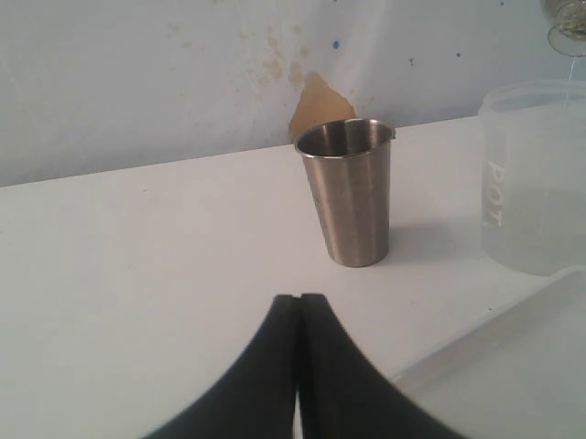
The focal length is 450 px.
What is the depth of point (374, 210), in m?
0.409
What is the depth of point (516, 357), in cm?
32.7
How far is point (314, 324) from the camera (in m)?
0.097
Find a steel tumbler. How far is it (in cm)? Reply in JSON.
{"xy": [348, 197], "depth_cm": 39.3}
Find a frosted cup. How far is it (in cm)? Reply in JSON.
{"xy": [534, 183], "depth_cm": 34.8}
